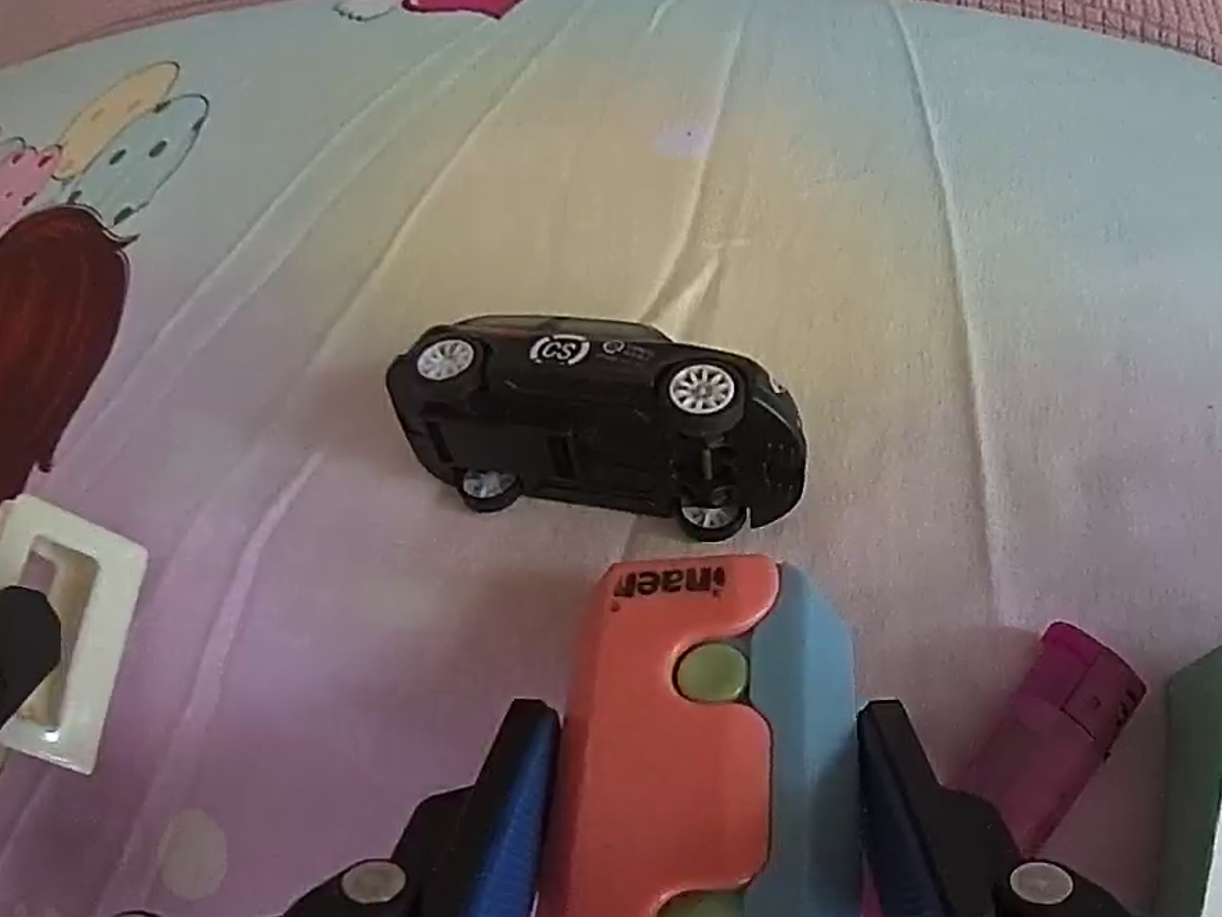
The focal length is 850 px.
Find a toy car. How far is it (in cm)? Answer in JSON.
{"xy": [599, 417], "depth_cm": 13.2}
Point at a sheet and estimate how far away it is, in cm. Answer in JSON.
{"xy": [958, 285], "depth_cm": 16.3}
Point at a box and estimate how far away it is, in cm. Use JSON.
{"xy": [1221, 714], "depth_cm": 10.0}
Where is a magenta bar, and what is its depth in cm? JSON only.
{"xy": [1076, 700], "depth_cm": 12.2}
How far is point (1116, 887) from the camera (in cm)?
11.7
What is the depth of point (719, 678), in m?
0.112
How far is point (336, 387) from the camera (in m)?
0.172
